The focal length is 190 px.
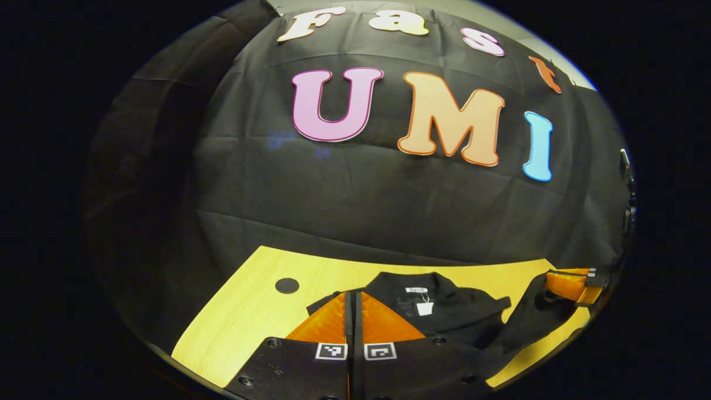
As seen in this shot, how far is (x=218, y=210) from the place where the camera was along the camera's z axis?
586mm

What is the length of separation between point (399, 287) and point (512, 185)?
483mm

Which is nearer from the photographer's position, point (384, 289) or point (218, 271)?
point (384, 289)

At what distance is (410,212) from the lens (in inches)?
20.61

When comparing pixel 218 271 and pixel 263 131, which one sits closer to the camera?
pixel 263 131

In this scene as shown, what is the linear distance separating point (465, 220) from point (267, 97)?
80.8 cm

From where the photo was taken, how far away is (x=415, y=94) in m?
0.42

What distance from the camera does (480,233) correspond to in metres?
0.49

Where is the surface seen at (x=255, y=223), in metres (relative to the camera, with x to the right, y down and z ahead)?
(-0.368, 0.097, 0.610)

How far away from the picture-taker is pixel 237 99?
50.6cm

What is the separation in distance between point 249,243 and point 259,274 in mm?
351

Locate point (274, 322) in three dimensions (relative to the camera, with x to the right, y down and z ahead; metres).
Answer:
(-0.140, 0.235, 0.228)

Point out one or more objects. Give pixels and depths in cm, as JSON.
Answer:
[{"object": "white tag", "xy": [425, 308], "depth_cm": 28.7}, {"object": "yellow wooden table", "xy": [244, 312], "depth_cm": 23.0}, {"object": "black buttoned garment", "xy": [461, 312], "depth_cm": 26.0}]

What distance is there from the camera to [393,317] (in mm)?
86

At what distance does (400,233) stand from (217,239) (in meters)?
0.73

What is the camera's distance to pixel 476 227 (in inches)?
19.24

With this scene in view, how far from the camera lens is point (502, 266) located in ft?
1.43
